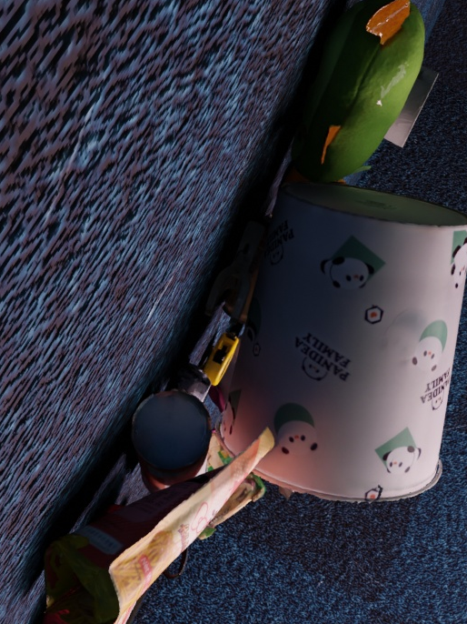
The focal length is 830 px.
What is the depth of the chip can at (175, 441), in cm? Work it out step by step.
Edge pixels: (166, 390), (166, 487)
True size across the line of sight ≈ 9.2 cm
Size in pixels = 487 - 390 = 97 px
Distance = focal length · true size / size in pixels = 830 · 9.2 / 97 = 78.7 cm
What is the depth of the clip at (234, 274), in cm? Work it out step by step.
Edge pixels: (250, 221), (212, 314)
True size across the line of sight ≈ 9.7 cm
Size in pixels = √((250 - 212)² + (314 - 221)²) = 100 px
Distance = focal length · true size / size in pixels = 830 · 9.7 / 100 = 80.5 cm
